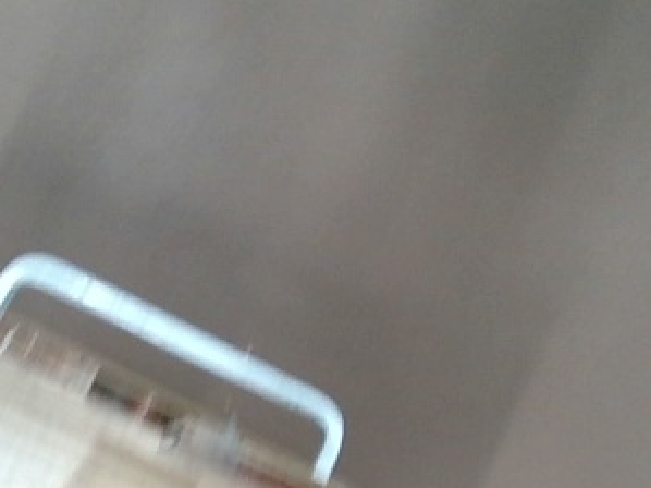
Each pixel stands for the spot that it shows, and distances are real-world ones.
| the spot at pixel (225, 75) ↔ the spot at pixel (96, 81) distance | 8 cm. |
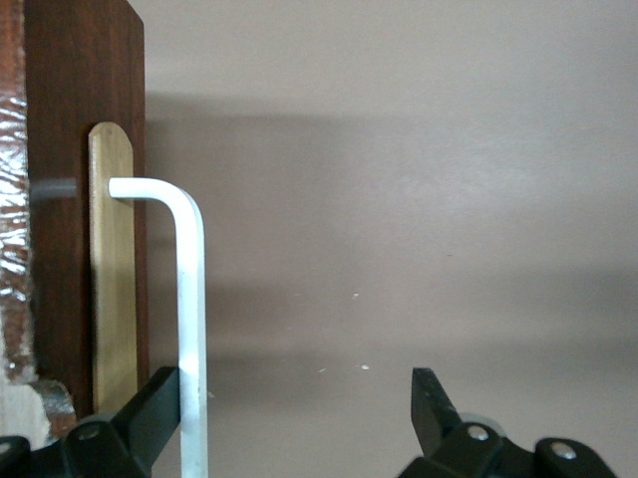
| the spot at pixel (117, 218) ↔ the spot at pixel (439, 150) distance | 22 cm. |
